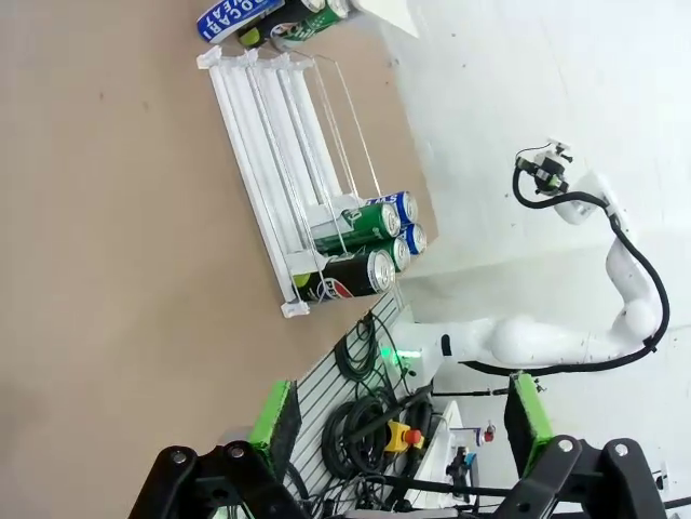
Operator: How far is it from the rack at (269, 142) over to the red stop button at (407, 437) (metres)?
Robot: 0.79 m
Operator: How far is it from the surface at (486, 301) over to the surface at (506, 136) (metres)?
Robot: 0.86 m
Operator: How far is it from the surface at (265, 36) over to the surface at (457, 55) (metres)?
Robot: 1.51 m
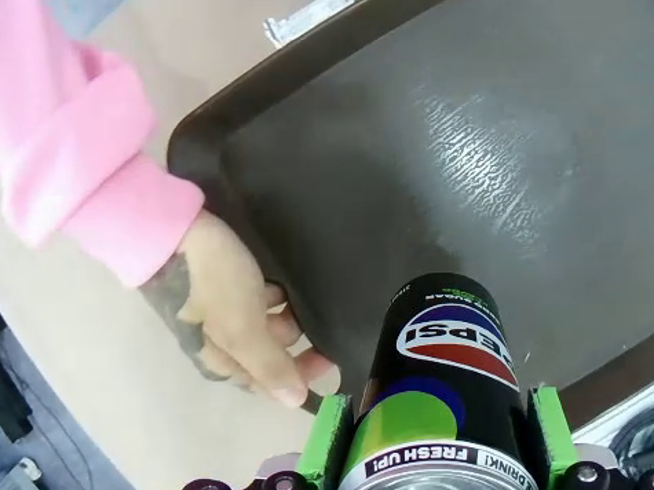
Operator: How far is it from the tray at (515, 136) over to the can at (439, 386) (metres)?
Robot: 0.19 m
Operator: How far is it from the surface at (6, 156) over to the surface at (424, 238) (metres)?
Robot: 0.23 m
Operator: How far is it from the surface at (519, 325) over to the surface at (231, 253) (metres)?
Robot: 0.19 m
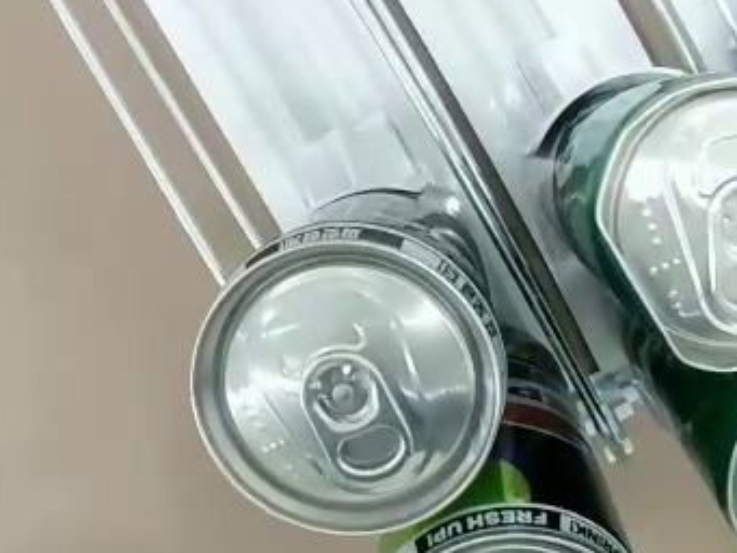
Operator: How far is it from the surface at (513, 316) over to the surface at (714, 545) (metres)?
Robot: 0.13 m
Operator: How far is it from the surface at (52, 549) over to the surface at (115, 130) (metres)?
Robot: 0.19 m
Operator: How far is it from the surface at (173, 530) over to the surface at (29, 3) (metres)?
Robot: 0.22 m
